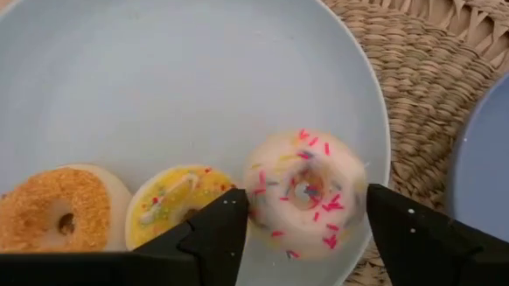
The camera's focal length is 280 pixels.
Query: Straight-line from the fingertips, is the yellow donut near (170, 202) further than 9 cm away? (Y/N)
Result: N
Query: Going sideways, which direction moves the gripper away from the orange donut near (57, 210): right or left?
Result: right
